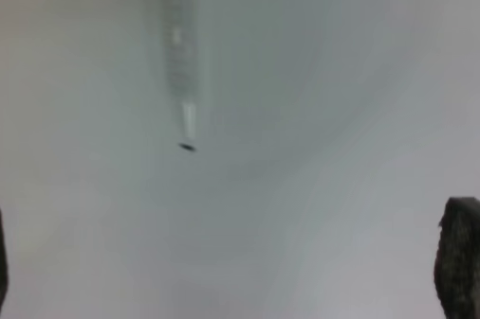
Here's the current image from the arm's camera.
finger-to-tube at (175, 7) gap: 16.7 cm.
